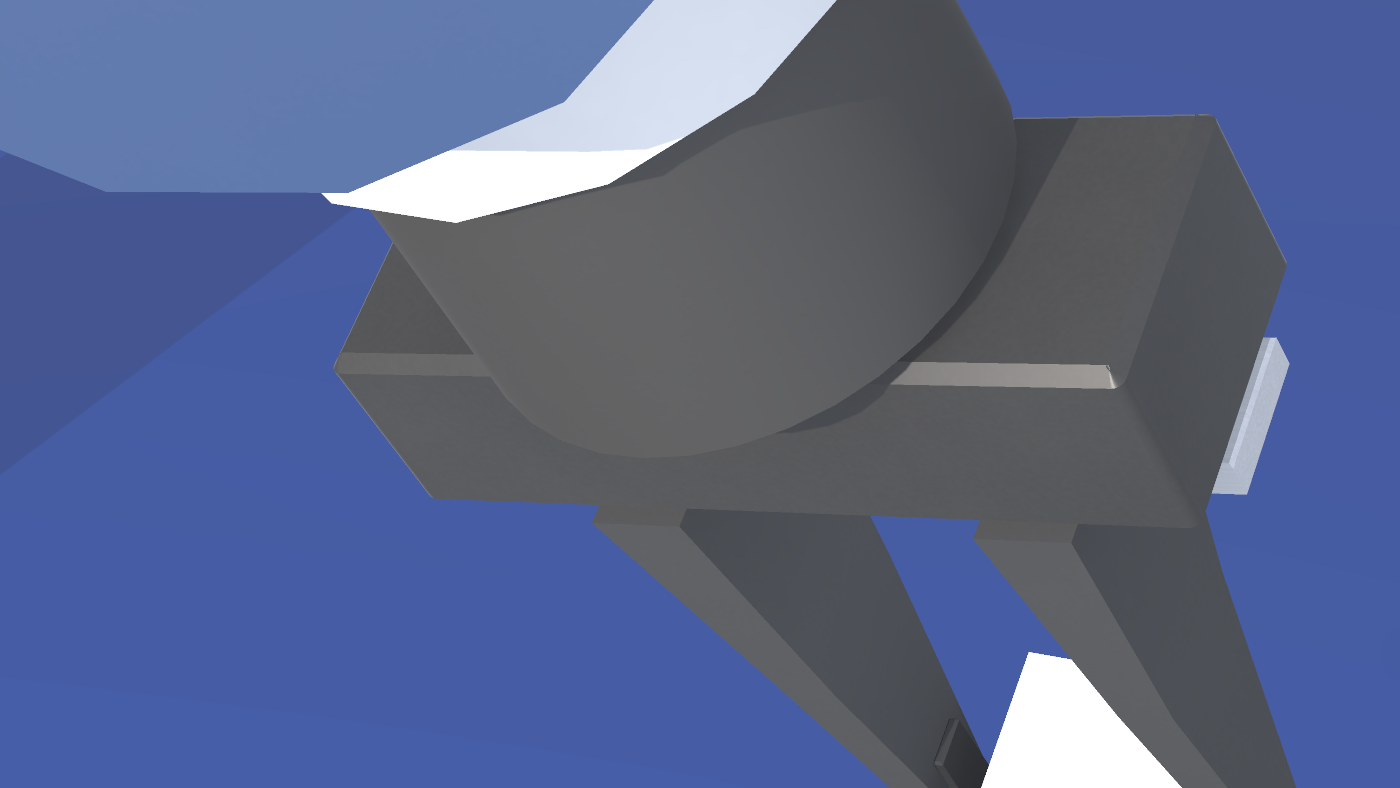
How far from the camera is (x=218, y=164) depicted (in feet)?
1.250

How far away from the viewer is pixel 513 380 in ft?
1.522

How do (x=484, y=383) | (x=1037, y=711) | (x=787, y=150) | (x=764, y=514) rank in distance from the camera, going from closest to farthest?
(x=787, y=150), (x=484, y=383), (x=764, y=514), (x=1037, y=711)

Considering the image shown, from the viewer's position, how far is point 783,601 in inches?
20.91

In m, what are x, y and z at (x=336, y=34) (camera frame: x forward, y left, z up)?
(0.373, 0.033, 0.033)

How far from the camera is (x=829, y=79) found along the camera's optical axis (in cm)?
43.2

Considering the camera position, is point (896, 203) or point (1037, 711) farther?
point (1037, 711)

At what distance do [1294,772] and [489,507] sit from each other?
227mm

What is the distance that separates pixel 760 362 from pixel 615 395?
0.017 metres

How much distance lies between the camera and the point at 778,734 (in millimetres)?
994

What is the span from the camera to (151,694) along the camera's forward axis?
39.72 inches

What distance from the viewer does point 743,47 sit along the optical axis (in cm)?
41.6

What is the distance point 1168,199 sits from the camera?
45.8cm

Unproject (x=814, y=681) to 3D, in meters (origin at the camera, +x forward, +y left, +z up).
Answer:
(0.541, -0.015, -0.038)

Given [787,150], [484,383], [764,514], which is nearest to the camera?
[787,150]

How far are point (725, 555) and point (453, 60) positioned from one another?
0.511 feet

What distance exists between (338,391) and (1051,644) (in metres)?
0.219

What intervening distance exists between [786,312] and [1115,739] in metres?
0.138

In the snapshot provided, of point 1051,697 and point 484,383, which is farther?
point 1051,697

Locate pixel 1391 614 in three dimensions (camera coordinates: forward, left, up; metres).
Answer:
(1.030, -0.175, -0.056)

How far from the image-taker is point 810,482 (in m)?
0.484

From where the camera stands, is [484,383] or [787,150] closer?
[787,150]
